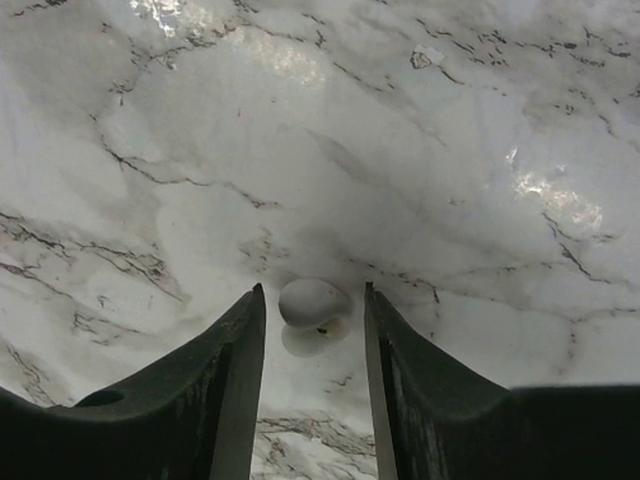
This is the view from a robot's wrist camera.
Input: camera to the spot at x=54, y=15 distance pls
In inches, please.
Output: About 5.2 inches.
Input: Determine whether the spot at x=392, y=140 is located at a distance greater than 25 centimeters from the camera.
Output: No.
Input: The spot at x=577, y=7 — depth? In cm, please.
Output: About 10.3 centimeters.
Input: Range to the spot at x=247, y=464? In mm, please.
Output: About 118 millimeters.
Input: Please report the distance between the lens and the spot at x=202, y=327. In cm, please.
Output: About 18.0 centimeters.
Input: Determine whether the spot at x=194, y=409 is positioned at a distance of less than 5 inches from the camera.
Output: Yes.
